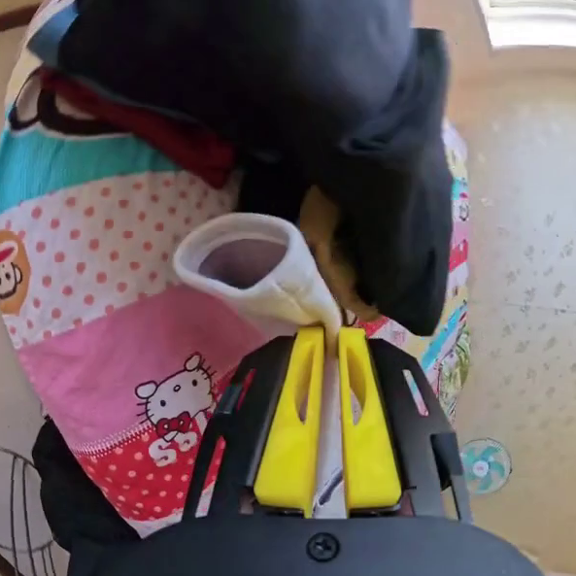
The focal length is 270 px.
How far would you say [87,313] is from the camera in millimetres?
209

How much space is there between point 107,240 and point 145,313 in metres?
0.075

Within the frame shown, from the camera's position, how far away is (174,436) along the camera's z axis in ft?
0.824

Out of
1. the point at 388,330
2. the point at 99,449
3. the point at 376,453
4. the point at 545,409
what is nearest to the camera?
the point at 376,453

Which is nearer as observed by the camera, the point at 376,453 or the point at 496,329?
the point at 376,453

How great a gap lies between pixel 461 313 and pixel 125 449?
1.446 metres

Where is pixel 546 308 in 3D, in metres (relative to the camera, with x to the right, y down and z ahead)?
(1.302, 0.048, 0.993)

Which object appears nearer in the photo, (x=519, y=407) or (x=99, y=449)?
(x=99, y=449)

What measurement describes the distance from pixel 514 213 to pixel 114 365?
5.166ft

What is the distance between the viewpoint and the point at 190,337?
27.6cm

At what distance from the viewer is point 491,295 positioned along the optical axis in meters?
1.198

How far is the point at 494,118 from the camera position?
998mm

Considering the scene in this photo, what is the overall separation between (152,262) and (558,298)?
162.1 cm

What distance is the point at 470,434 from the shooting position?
1381mm

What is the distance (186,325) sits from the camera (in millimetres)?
273

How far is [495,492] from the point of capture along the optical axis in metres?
1.260

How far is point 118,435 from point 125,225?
0.195 m

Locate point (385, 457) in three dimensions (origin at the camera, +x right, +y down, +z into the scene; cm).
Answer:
(2.5, 4.5, 6.0)

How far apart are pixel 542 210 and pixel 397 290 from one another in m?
1.341

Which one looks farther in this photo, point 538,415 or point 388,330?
point 538,415

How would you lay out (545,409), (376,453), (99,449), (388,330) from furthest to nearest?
(545,409), (388,330), (99,449), (376,453)

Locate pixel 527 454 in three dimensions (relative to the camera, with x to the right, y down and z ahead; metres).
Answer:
(1.541, 1.035, 1.097)

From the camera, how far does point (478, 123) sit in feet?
3.492
